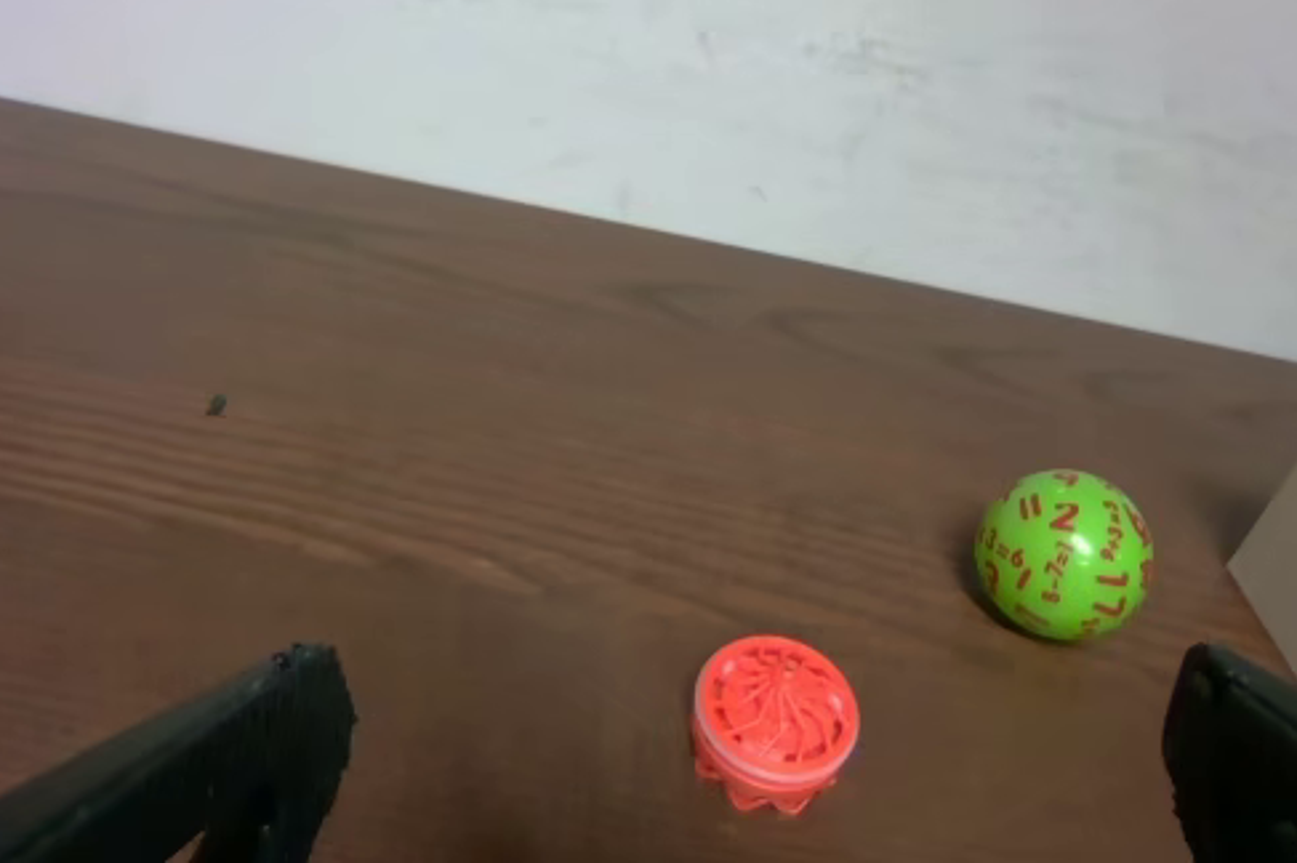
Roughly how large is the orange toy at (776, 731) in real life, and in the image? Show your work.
Real size: about 5.2 cm
Edge pixels: (776, 637), (776, 805)
Size in the image = 805 - 637 = 168 px
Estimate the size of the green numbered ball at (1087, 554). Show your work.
Real size: about 6.4 cm
Edge pixels: (976, 554), (1151, 554)
Size in the image = 1151 - 976 = 175 px
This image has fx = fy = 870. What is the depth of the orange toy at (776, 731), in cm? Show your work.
Depth = focal length * real size / size in the image = 870 * 5.2 / 168 = 26.9 cm
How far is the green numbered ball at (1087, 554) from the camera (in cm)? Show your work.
Depth = focal length * real size / size in the image = 870 * 6.4 / 175 = 31.8 cm
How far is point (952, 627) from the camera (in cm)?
34.4
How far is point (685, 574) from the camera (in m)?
0.338
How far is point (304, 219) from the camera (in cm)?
51.3
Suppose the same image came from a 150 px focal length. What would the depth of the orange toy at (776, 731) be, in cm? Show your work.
Depth = focal length * real size / size in the image = 150 * 5.2 / 168 = 4.6 cm
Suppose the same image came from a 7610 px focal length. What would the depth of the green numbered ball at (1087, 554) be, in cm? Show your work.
Depth = focal length * real size / size in the image = 7610 * 6.4 / 175 = 278.3 cm
